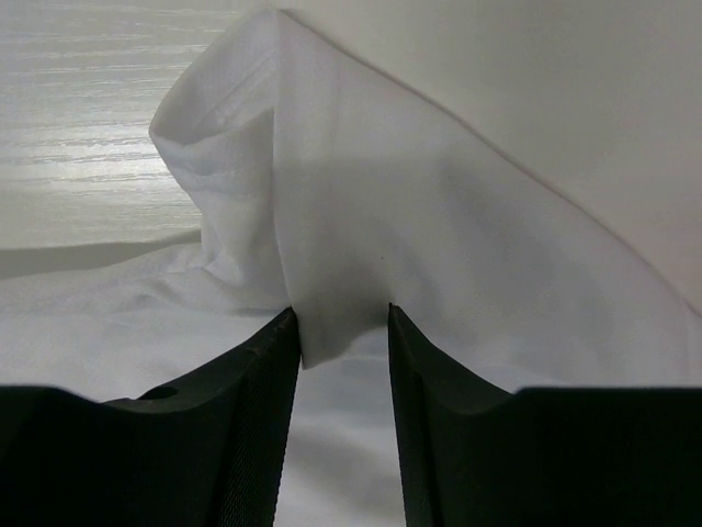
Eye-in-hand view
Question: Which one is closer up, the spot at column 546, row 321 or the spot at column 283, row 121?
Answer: the spot at column 283, row 121

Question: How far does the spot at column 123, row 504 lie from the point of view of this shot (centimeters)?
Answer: 4.5 cm

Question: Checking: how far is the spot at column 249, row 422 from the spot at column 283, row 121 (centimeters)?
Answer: 8.7 cm

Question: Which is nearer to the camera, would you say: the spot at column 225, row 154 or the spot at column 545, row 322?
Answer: the spot at column 225, row 154

